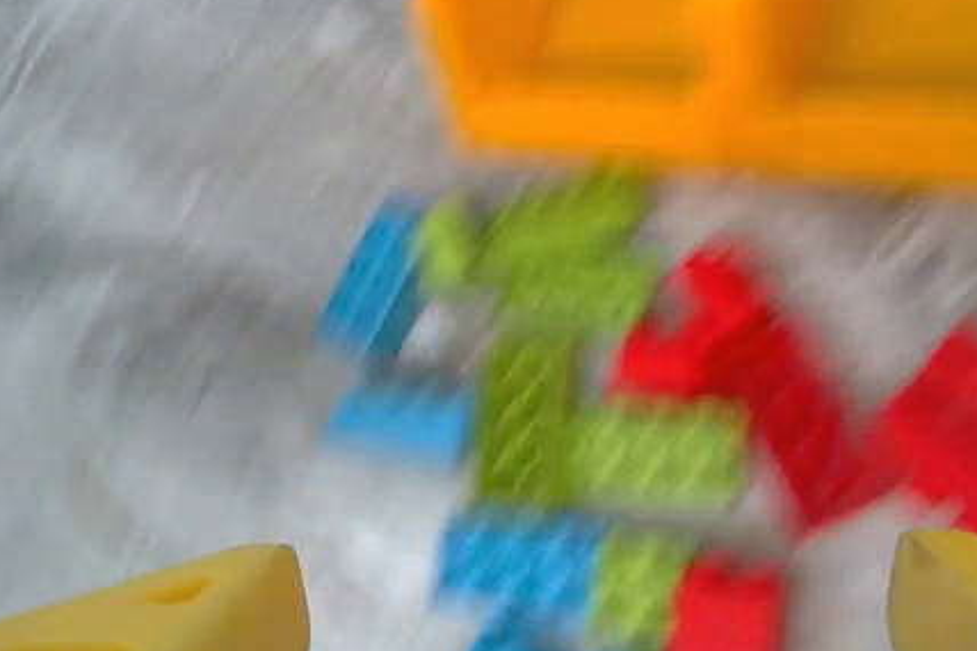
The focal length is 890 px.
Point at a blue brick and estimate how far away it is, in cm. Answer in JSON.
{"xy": [368, 318], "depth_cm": 37.2}
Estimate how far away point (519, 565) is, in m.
0.313
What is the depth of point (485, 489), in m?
0.327
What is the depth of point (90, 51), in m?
0.549
